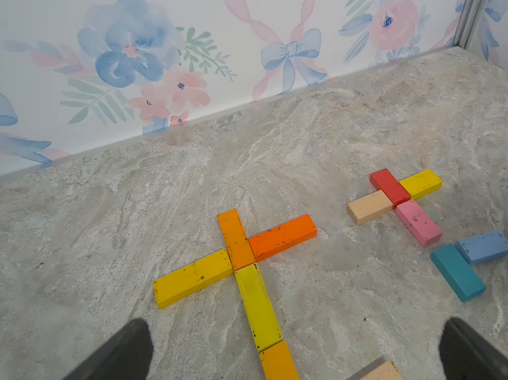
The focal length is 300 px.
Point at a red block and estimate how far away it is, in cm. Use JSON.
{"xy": [383, 180], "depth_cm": 46.5}
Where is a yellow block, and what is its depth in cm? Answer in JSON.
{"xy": [188, 280], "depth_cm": 36.0}
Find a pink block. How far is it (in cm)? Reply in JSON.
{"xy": [422, 227], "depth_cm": 40.6}
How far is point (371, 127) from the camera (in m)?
0.58
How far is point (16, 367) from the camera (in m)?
0.32
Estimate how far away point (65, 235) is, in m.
0.42
